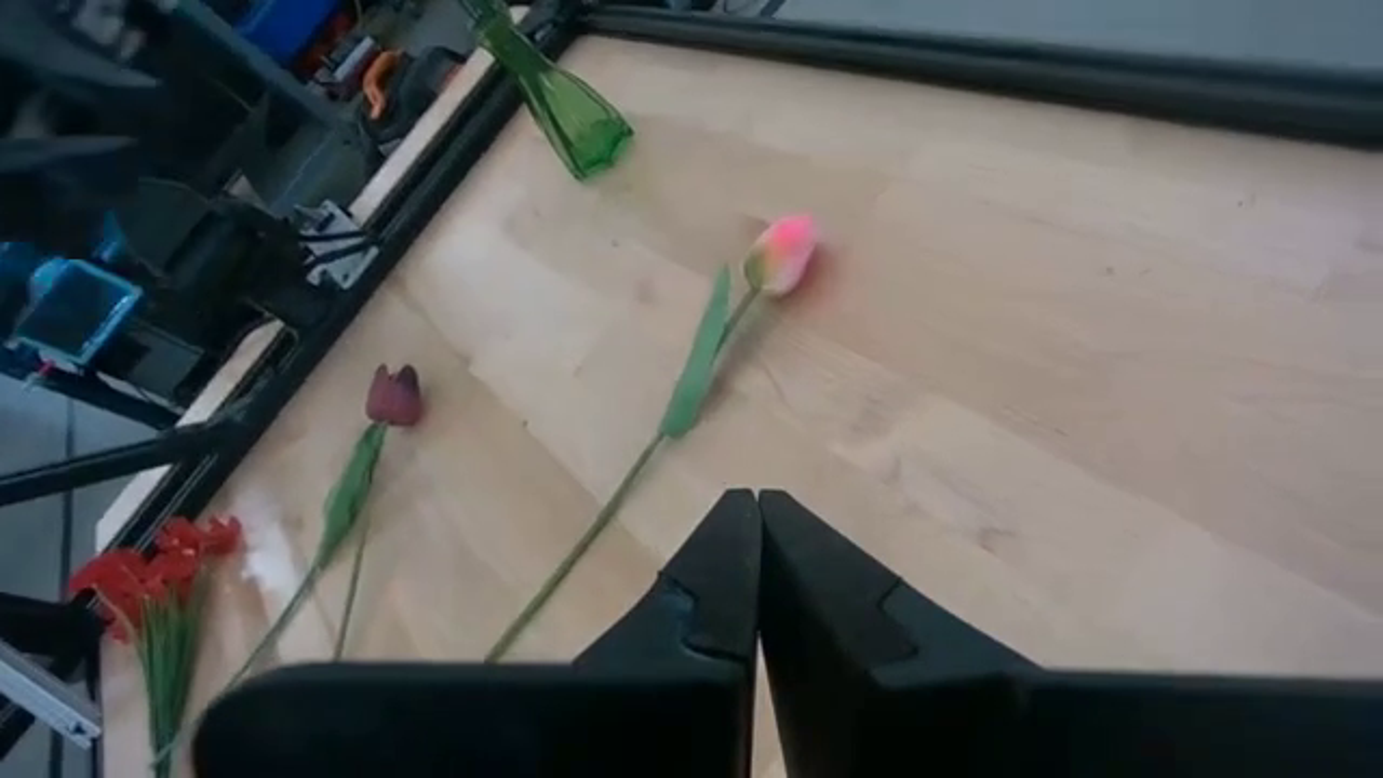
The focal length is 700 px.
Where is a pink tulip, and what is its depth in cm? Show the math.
Location: (785, 247)
Edge pixels: (763, 290), (801, 215)
Size in the image = √((801 - 763)² + (290 - 215)²) = 84 px
Physical size ≈ 4.4 cm
Depth = focal length · physical size / size in the image = 700 · 4.4 / 84 = 36.7 cm
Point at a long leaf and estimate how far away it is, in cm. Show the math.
Location: (699, 370)
Edge pixels: (672, 438), (730, 286)
Size in the image = √((730 - 672)² + (438 - 286)²) = 163 px
Physical size ≈ 9.6 cm
Depth = focal length · physical size / size in the image = 700 · 9.6 / 163 = 41.2 cm
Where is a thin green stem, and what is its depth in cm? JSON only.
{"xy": [521, 623], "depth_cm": 37.9}
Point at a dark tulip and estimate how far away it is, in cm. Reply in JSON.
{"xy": [396, 392], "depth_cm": 50.8}
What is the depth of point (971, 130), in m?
0.37
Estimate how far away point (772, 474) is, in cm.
33.8
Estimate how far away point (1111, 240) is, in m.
0.30
